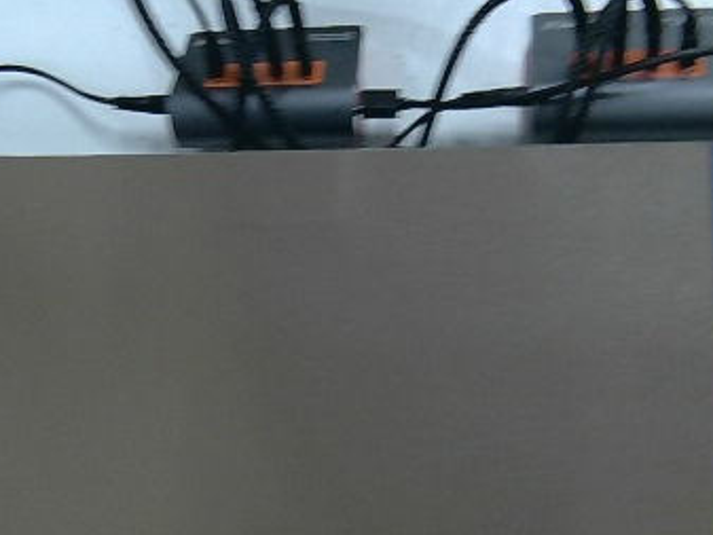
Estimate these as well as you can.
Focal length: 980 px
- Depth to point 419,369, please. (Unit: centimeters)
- about 34.6cm
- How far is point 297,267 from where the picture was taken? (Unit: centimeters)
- about 36.5cm
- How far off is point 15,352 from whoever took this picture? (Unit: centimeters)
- about 37.0cm
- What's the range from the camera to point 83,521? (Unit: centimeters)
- about 34.6cm
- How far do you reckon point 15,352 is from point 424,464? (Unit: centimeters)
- about 16.3cm
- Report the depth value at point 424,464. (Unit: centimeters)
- about 33.5cm
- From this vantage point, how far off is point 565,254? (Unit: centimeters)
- about 35.1cm
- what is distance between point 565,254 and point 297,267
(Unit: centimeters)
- about 9.7cm
